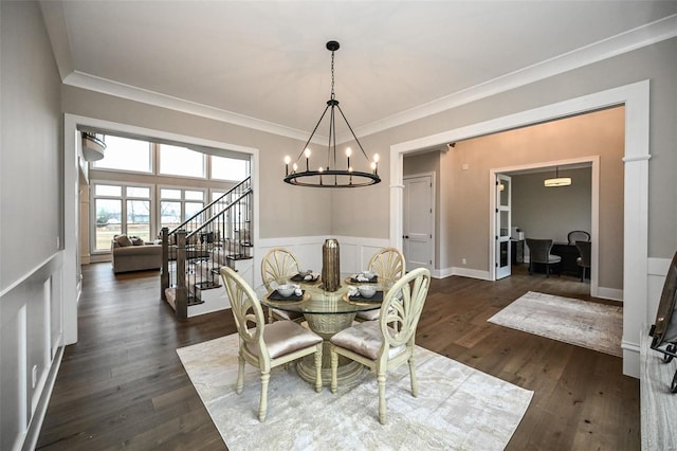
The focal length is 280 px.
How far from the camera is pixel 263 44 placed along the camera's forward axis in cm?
241

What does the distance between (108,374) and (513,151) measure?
277 inches

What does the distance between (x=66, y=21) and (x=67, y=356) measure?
293 cm

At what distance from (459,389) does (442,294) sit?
9.11ft

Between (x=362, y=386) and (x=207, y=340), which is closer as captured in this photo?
(x=362, y=386)

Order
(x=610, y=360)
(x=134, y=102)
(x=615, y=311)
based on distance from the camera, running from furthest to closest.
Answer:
(x=615, y=311)
(x=134, y=102)
(x=610, y=360)

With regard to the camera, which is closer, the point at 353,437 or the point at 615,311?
the point at 353,437

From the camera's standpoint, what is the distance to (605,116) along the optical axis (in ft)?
15.4

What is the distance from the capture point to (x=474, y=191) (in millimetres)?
6230

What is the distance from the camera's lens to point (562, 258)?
20.9 ft

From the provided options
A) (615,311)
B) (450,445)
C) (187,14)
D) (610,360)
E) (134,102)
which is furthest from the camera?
(615,311)

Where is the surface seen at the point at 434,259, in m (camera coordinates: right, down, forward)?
(2.13, 0.76, 6.17)

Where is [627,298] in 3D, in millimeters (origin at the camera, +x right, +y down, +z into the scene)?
(2438, 611, 2342)

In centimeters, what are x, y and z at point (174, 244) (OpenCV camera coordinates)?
(-295, 33, 499)

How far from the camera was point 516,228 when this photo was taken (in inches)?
328

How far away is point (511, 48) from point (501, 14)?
0.53m

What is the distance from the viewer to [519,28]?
2.21 m

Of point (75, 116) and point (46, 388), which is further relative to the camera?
point (75, 116)

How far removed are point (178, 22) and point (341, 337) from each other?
8.87ft

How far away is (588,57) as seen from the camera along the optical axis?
2500 mm

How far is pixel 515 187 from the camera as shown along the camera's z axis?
906 centimetres

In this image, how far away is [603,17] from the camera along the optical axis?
2.09 meters

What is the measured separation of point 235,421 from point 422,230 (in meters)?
5.37
